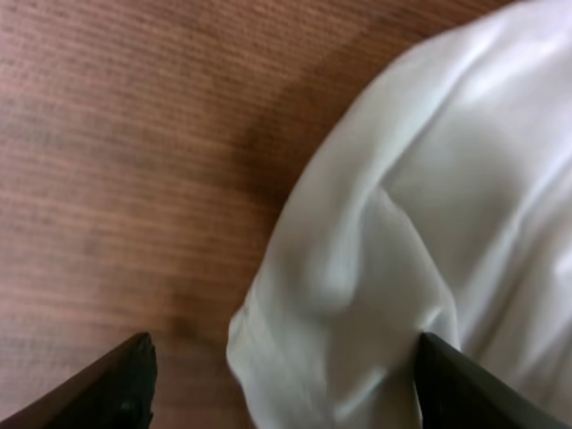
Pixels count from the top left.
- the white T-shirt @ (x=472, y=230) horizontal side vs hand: Right
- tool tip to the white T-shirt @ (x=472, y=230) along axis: 2.5 cm
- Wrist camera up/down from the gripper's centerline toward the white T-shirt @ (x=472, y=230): Up
